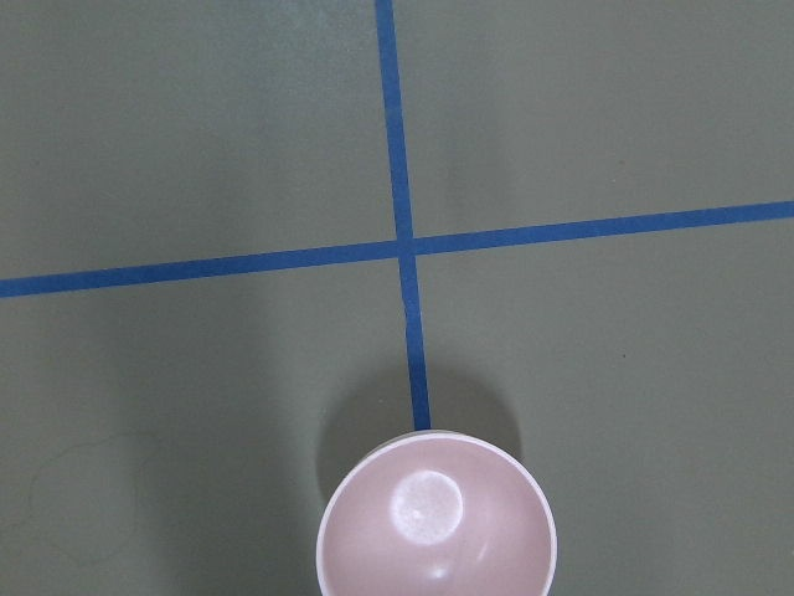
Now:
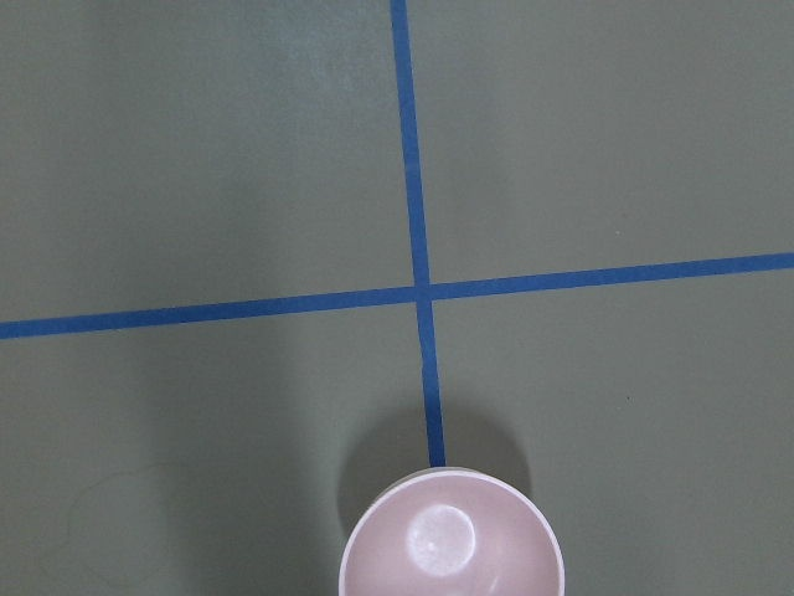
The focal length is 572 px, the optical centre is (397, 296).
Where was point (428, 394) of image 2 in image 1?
[412, 354]
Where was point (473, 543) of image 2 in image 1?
[460, 509]
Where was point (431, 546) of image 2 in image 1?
[416, 514]
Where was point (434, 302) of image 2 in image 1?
[418, 257]
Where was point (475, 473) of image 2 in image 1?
[462, 436]
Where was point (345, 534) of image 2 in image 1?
[324, 503]
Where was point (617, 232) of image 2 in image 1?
[612, 180]
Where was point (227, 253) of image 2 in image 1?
[193, 207]
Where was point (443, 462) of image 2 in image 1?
[428, 425]
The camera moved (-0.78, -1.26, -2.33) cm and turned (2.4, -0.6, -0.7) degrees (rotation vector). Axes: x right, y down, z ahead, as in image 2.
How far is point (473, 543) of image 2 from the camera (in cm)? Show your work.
Same point in image 1: (460, 509)
Lens distortion: small
Without the rotation = (460, 509) rotated by (-2.4, 0.6, 0.7) degrees = (464, 538)
Shift in x = 464 - 473 = -9 px, too small to triangulate
Depth by eye ≈ 35.6 cm
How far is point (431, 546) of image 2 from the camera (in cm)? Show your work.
Same point in image 1: (416, 514)
Lens distortion: small
Without the rotation = (416, 514) rotated by (-2.4, 0.6, 0.7) degrees = (420, 542)
Shift in x = 420 - 431 = -11 px
Pixels from centre = 420 - 397 = 23 px
Depth = (focal length × move right - pixels from centre × move ahead) / shift = (572 × (-0.78) - 23 × (-2.33)) / (-11) = (-446.16 - (-53.59)) / (-11) = -392.57 / (-11) = 35.7 cm
